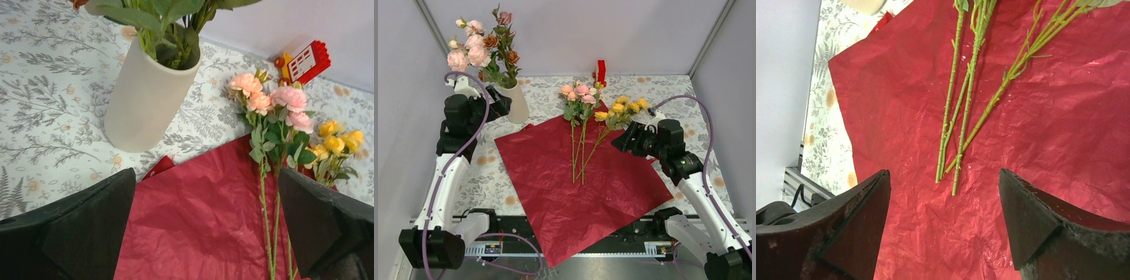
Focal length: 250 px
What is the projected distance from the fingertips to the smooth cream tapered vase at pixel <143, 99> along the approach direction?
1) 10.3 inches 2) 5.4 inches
2)

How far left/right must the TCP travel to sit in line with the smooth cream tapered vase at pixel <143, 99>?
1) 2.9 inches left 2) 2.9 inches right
1)

